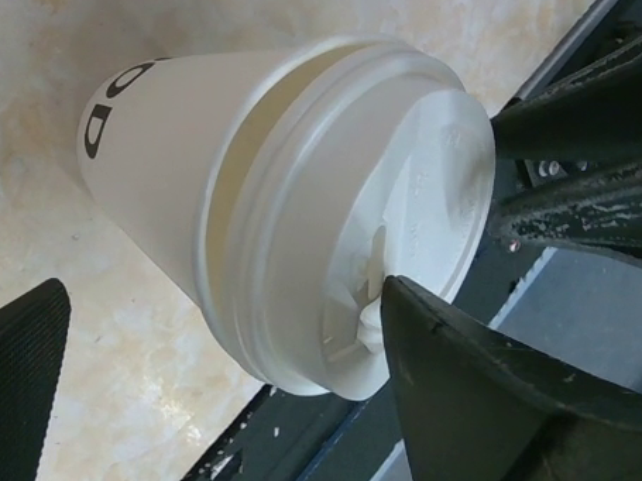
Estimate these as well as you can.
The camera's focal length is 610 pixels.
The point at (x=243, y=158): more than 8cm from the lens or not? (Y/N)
Y.
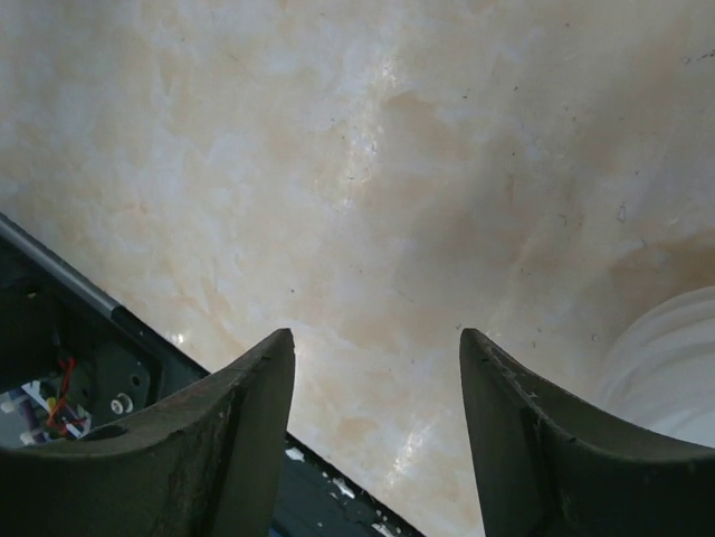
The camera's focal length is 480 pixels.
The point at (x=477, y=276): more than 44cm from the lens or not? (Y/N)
N.
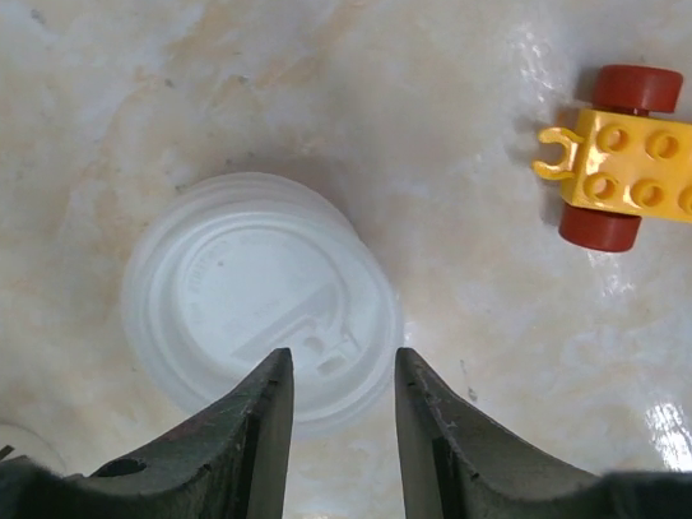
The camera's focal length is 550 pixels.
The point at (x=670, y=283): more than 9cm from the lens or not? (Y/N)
Y.
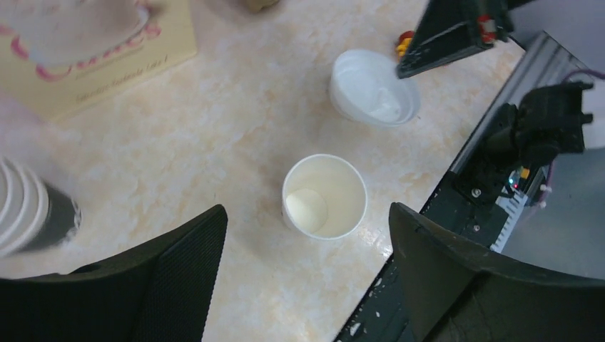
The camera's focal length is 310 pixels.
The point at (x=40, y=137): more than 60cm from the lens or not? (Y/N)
N.
